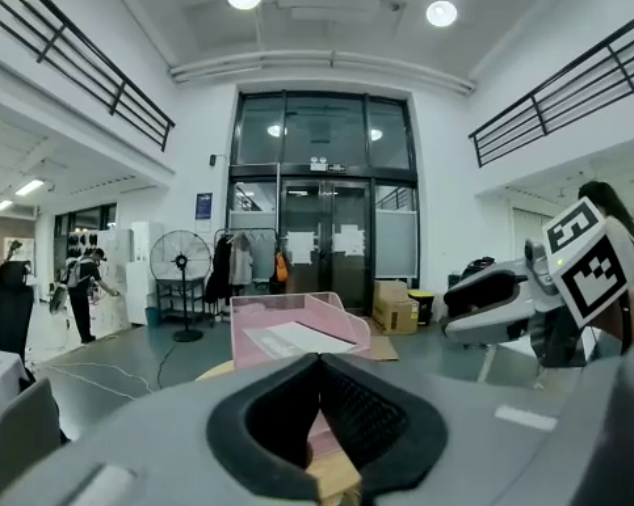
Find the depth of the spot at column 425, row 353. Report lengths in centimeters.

202.2cm.

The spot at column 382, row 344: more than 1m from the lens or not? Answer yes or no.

Yes.

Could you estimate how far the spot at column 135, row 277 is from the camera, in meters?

2.465m.

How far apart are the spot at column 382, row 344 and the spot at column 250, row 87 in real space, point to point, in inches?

203.2in.

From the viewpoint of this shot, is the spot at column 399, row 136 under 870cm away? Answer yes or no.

Yes.

